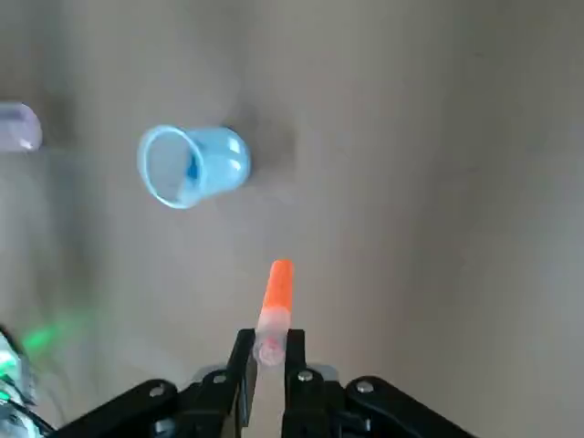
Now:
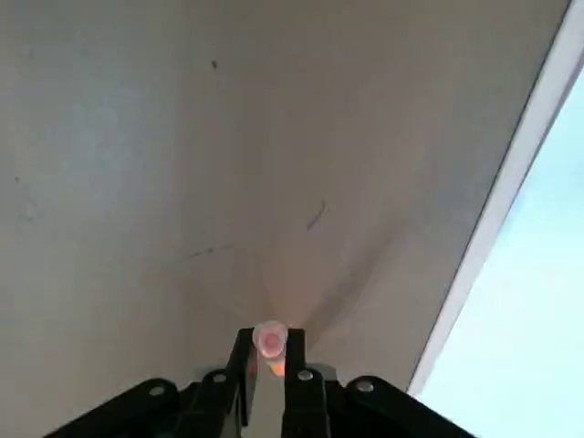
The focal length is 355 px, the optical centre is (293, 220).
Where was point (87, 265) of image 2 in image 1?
[362, 189]
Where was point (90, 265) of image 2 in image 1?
[365, 189]
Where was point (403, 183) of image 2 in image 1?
out of view
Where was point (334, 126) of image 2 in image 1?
[555, 81]
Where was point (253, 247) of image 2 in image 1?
[485, 169]
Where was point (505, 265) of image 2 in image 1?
out of view
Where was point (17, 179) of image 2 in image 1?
[334, 133]
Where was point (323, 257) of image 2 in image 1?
[538, 173]
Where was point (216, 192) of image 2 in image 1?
[465, 131]
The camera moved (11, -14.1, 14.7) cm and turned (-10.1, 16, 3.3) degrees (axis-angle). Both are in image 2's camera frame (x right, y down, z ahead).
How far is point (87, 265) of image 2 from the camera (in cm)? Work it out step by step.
Match in image 1: (362, 189)
Lens distortion: small
With the camera's turn undone = (362, 189) rotated by (10.1, -16, -3.3) degrees = (259, 124)
Disparity in x = 259 - 87 = 172 px
Pixels from centre = 259 - 293 = -34 px
Depth = (focal length · move right - pixels from centre · move ahead) / disparity = (355 · 11 - (-34) · 14.7) / 172 = (3905 - (-499.8)) / 172 = 4404.8 / 172 = 25.6 cm
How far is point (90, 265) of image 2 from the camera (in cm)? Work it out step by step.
Match in image 1: (365, 189)
Lens distortion: small
With the camera's turn undone = (365, 189) rotated by (10.1, -16, -3.3) degrees = (262, 124)
Disparity in x = 262 - 90 = 172 px
Pixels from centre = 262 - 293 = -31 px
Depth = (focal length · move right - pixels from centre · move ahead) / disparity = (355 · 11 - (-31) · 14.7) / 172 = (3905 - (-455.7)) / 172 = 4360.7 / 172 = 25.4 cm
